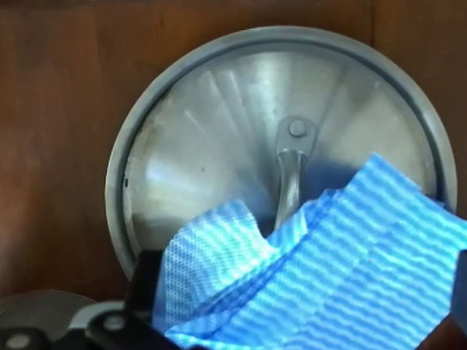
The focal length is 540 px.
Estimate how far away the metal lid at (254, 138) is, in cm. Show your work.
Real size ≈ 17.5 cm
Endpoints: (108, 168), (430, 103)
Size in the image = √((430 - 108)² + (168 - 103)²) = 328 px
Depth = focal length · real size / size in the image = 540 · 17.5 / 328 = 28.8 cm
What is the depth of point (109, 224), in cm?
31.0
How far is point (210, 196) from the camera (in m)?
0.305
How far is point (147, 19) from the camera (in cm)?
28.4
